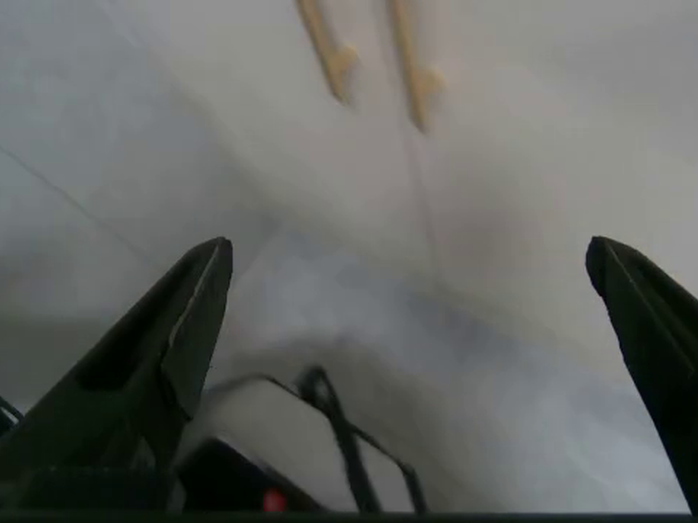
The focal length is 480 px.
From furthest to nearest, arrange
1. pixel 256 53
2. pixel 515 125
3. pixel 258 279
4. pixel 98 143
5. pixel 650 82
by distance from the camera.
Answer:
pixel 258 279
pixel 98 143
pixel 256 53
pixel 515 125
pixel 650 82

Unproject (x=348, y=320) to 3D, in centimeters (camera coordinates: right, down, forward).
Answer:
(-0.1, 11.5, 93.2)

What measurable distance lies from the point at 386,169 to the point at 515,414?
1.544ft

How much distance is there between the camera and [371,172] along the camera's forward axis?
614mm

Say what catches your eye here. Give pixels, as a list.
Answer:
- gold door handles [409,66]

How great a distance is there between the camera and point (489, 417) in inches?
30.60

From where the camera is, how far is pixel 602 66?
0.297 meters

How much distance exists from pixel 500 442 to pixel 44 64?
844mm

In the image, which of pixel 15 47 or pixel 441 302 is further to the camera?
pixel 441 302

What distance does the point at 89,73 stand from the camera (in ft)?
2.179

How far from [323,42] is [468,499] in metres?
0.676

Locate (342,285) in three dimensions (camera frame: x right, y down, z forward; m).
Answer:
(-0.012, 0.049, 0.970)

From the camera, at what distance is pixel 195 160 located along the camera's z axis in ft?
2.841

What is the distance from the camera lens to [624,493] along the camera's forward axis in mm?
675

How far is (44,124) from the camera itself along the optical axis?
25.74 inches

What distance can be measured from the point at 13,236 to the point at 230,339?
1.388 feet

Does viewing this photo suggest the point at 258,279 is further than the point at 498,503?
Yes

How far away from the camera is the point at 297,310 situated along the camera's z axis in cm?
97.2
